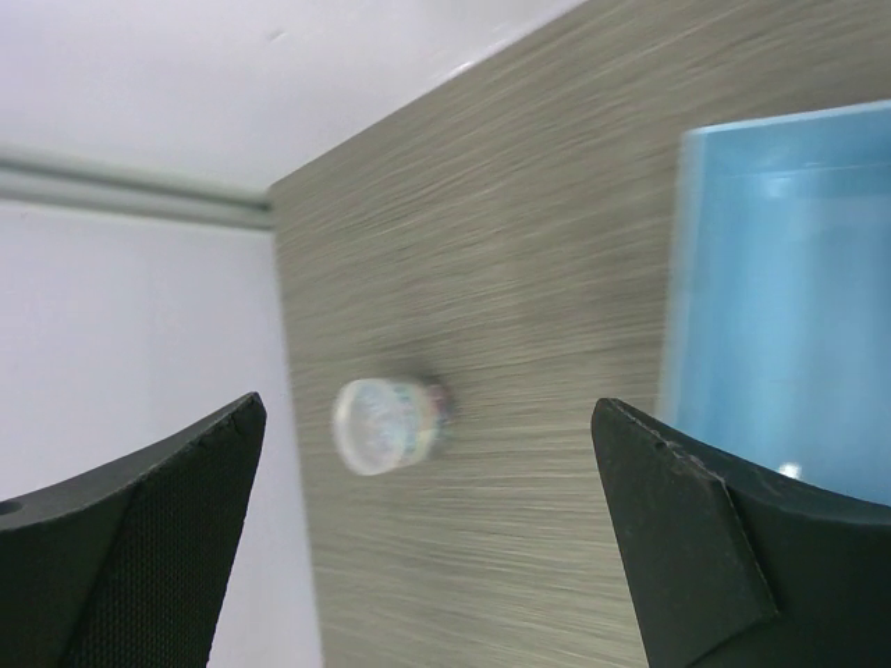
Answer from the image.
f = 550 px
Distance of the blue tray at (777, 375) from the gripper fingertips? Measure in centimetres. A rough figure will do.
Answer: 17 centimeters
